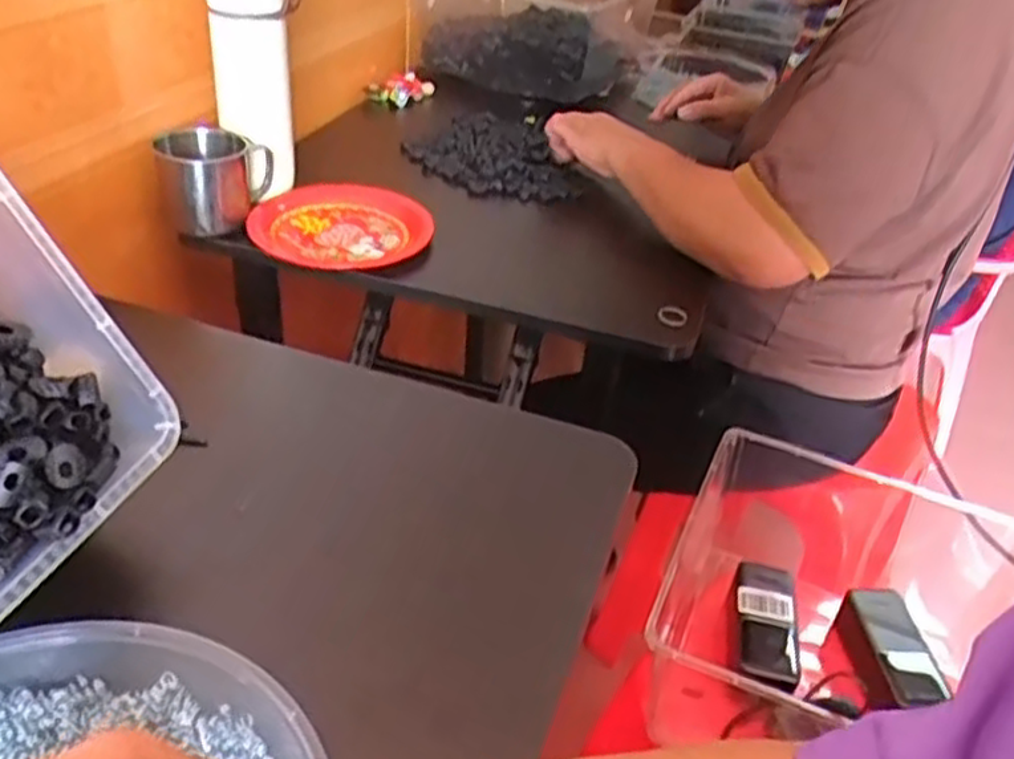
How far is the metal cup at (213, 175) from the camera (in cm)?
79.8
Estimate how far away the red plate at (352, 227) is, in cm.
82.3
